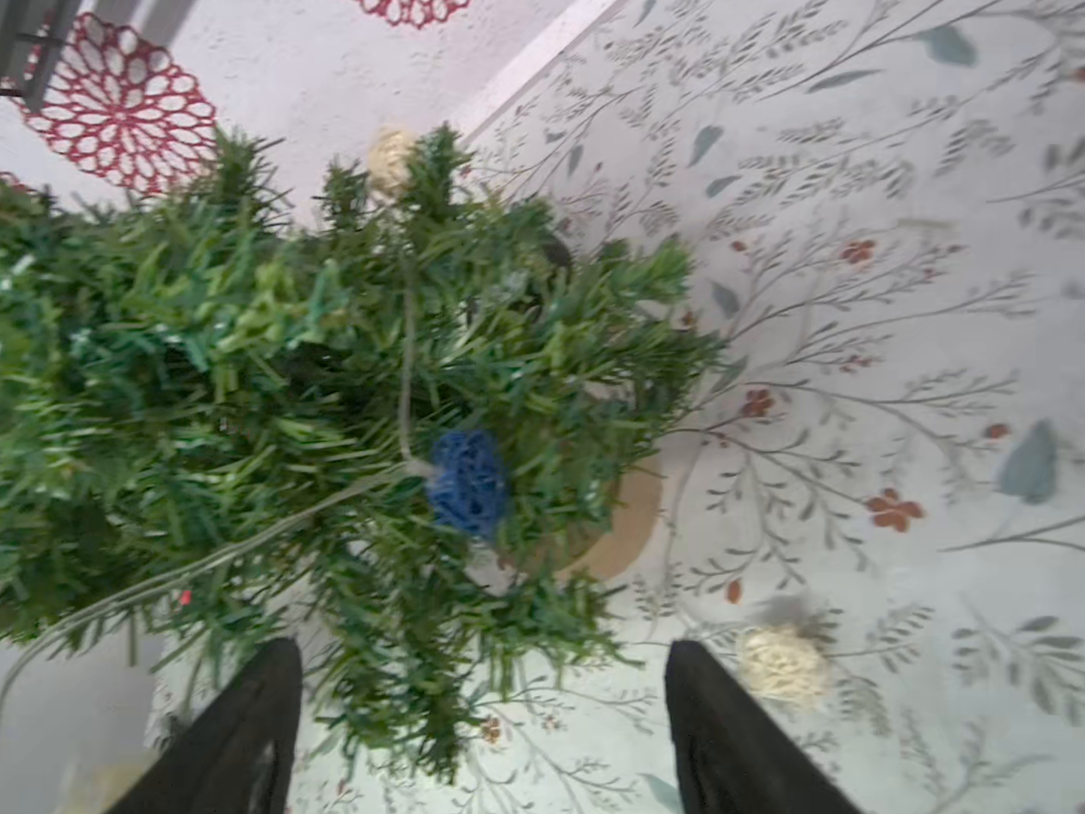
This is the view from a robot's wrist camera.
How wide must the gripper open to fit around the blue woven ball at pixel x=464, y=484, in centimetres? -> Just about 2.8 centimetres.
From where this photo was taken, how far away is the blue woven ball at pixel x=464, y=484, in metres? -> Somewhere near 0.171 metres.
